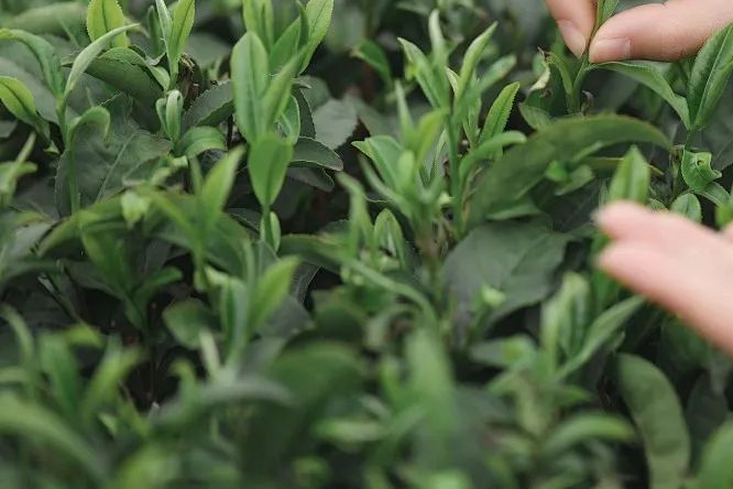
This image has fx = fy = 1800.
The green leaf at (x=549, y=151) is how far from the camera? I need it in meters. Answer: 0.75 meters
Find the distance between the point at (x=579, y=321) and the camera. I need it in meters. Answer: 0.71 meters
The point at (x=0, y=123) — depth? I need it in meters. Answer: 0.83 meters
